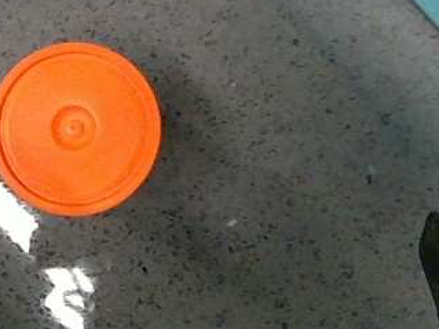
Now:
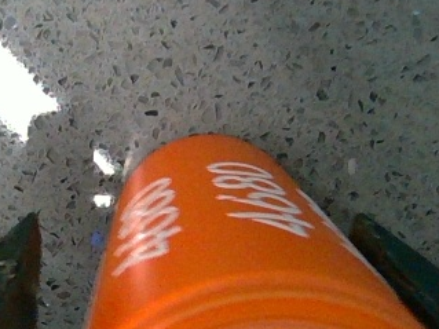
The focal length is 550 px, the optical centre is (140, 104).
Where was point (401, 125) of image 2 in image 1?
[198, 69]
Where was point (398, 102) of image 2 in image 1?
[195, 56]
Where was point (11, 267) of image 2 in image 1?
on the gripper
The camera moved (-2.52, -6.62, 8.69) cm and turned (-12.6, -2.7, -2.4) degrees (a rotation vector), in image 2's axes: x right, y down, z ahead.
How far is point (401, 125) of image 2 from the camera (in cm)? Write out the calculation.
Match in image 1: (198, 69)
Lens distortion: small
Without the rotation = (198, 69) rotated by (12.6, 2.7, 2.4) degrees = (231, -54)
Parallax in y = -54 - 125 = -179 px
Pixels from centre = -54 - 104 = -158 px
Depth = (focal length * move down - pixels from centre * move ahead) / parallax = (550 * (-6.62) - (-158) * 8.69) / (-179) = (-3641 - (-1373.02)) / (-179) = -2267.98 / (-179) = 12.7 cm
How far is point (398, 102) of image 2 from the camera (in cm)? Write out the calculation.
Match in image 1: (195, 56)
Lens distortion: small
Without the rotation = (195, 56) rotated by (12.6, 2.7, 2.4) degrees = (229, -68)
Parallax in y = -68 - 102 = -170 px
Pixels from centre = -68 - 104 = -172 px
Depth = (focal length * move down - pixels from centre * move ahead) / parallax = (550 * (-6.62) - (-172) * 8.69) / (-170) = (-3641 - (-1494.68)) / (-170) = -2146.32 / (-170) = 12.6 cm
